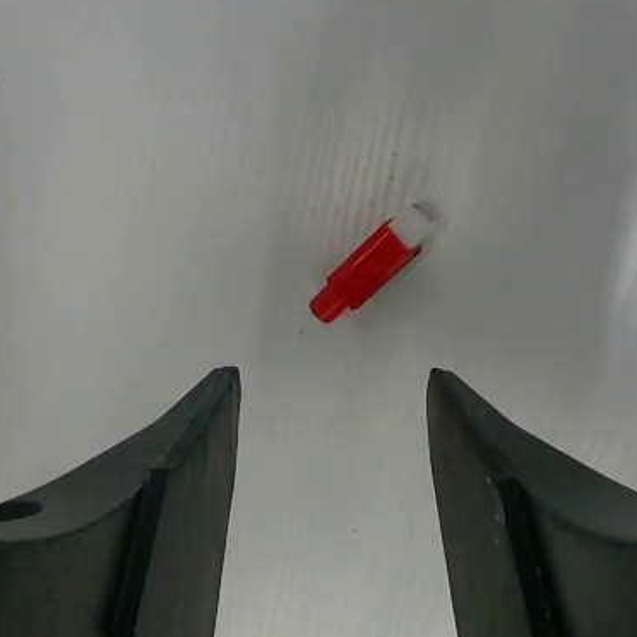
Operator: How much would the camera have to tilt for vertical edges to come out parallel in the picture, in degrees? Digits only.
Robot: 64
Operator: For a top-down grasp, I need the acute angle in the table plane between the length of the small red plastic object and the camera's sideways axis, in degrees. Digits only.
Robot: 45
